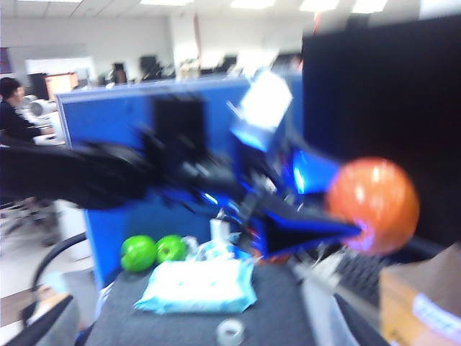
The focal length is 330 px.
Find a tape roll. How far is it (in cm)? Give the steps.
Pixel: (231, 329)
Edge pixels: (217, 332), (243, 332)
Span in the image = 243 − 217 = 26 px
Actual span ≈ 4.8 cm
Distance = focal length × actual span ÷ span in the image = 330 × 4.8 ÷ 26 = 60.9 cm
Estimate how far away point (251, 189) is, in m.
0.291
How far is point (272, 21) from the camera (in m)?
4.668
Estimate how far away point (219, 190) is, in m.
0.313
